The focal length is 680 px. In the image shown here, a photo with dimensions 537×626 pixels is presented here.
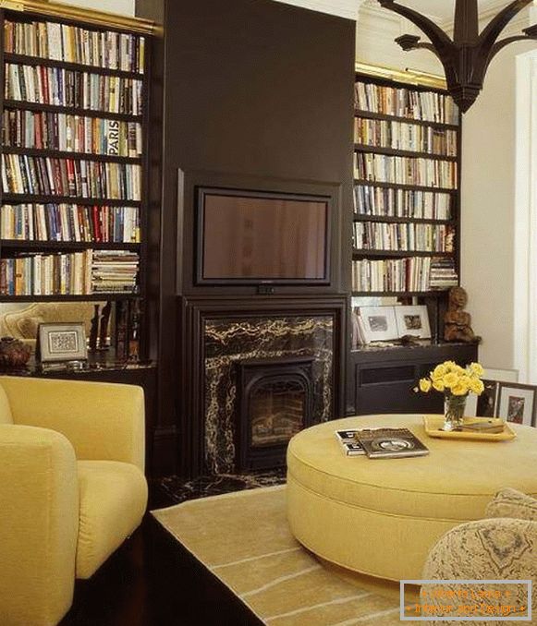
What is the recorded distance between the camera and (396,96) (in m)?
4.95

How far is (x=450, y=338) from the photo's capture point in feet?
16.7

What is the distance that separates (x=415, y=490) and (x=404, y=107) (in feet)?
11.5

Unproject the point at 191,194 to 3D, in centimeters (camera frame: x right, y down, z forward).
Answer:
(-44, -68, 390)

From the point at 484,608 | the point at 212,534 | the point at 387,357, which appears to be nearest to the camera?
the point at 484,608

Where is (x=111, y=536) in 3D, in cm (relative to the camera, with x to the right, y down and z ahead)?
(-51, 73, 224)

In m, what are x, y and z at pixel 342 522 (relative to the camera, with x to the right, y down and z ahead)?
(0.25, 0.72, 2.36)

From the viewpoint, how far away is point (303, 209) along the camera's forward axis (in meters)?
4.30

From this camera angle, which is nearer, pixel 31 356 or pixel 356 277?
pixel 31 356

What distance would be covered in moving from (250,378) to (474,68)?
214cm

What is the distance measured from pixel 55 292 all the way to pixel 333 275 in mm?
1718

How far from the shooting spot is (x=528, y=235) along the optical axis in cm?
493

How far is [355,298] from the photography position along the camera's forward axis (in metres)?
5.07

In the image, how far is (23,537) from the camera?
1.96m

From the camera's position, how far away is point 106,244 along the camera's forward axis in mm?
3938

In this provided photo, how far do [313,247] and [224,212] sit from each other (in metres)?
0.66

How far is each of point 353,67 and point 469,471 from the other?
300 cm

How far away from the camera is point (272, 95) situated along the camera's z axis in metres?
4.16

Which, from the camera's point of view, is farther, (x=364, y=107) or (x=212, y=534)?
(x=364, y=107)

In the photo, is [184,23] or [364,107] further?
[364,107]

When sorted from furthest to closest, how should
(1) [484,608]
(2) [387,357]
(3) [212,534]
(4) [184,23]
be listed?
(2) [387,357] → (4) [184,23] → (3) [212,534] → (1) [484,608]

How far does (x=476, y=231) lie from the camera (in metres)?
5.16

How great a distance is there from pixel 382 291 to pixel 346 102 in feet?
4.44
